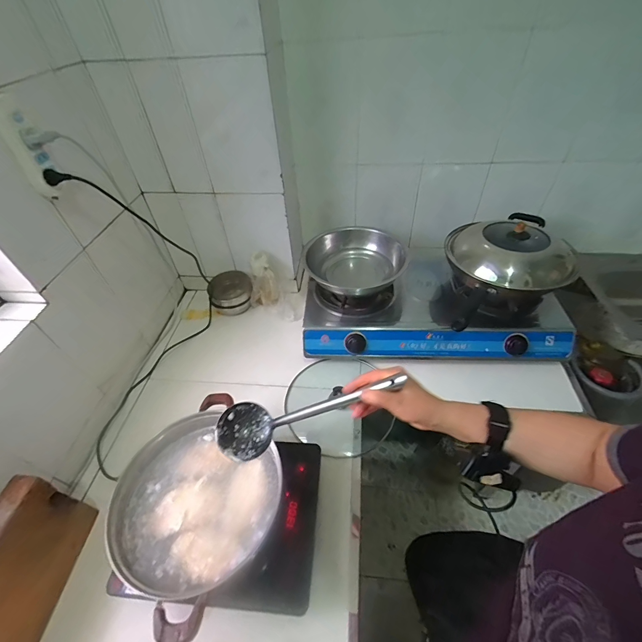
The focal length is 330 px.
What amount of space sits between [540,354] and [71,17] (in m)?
1.331

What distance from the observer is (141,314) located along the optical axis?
37.12 inches

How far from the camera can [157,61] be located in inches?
28.66

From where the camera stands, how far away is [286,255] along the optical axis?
1057 mm

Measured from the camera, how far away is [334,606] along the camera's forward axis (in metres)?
0.573

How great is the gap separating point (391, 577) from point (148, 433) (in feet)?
3.153

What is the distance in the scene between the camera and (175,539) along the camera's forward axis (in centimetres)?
56.2

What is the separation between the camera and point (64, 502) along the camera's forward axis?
61.7cm

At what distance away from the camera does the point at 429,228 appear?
1446 mm

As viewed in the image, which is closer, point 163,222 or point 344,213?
point 163,222

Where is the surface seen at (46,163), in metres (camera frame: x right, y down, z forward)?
(-0.522, -0.300, 0.625)

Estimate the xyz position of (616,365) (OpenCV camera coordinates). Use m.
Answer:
(0.897, 0.135, 0.996)

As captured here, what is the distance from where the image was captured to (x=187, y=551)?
54.7 centimetres

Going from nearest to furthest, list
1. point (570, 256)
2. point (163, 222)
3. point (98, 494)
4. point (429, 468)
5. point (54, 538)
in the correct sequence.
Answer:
point (54, 538) → point (98, 494) → point (570, 256) → point (163, 222) → point (429, 468)

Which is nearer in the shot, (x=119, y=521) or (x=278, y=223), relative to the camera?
(x=119, y=521)

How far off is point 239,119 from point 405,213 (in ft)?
2.017

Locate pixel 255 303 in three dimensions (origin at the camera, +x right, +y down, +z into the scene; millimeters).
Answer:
(-219, -60, 1097)

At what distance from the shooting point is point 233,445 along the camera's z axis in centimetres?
54.1

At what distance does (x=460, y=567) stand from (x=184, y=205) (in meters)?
1.046

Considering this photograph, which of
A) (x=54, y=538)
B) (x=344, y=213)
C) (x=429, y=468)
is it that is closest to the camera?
(x=54, y=538)

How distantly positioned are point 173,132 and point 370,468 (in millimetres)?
1413

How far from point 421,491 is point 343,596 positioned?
86.1 centimetres

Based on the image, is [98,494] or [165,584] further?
[98,494]
